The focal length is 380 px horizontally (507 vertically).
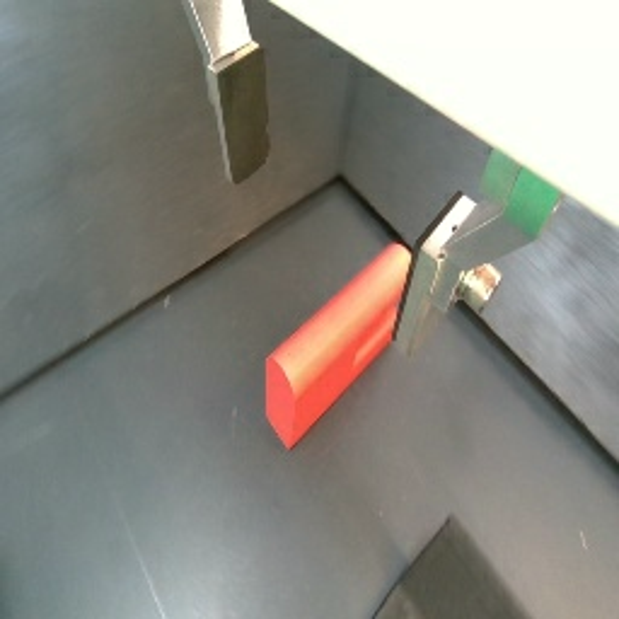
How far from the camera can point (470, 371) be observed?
271 mm

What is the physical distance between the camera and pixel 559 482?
0.238m

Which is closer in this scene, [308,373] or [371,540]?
[308,373]

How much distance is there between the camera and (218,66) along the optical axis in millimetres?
113

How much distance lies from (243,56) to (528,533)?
0.244 metres

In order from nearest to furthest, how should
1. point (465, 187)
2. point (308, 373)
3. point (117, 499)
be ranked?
point (308, 373)
point (117, 499)
point (465, 187)

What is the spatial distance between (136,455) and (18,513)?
0.206 ft

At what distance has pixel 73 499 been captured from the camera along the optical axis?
0.692 ft

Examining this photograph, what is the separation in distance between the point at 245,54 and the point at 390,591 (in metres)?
0.204

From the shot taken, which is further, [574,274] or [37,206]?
[574,274]

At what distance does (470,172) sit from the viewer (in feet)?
0.952

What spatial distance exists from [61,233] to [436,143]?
0.278 m

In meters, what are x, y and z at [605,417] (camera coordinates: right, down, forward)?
(0.195, 0.052, 0.241)

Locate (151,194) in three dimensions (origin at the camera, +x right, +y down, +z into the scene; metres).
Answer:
(-0.106, -0.060, 0.263)

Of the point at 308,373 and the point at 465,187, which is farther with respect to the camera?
the point at 465,187

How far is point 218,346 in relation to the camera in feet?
0.865

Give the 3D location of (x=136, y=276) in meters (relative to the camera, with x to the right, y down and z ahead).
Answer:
(-0.115, -0.017, 0.262)

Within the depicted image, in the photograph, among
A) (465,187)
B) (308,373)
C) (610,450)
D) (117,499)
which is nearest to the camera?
(308,373)

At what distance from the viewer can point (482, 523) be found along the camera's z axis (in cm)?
22.2

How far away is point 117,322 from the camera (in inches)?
10.29

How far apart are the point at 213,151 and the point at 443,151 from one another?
181mm

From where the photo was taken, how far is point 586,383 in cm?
24.6
